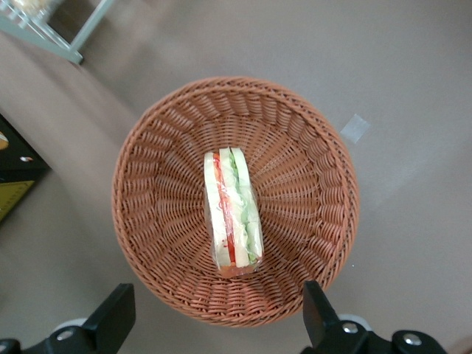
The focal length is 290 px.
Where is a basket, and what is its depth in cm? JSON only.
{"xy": [297, 156], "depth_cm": 36.2}
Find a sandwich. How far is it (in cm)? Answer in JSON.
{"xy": [233, 221], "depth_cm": 28.4}
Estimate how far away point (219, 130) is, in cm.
37.2
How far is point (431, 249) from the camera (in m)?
0.36
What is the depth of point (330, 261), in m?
0.32
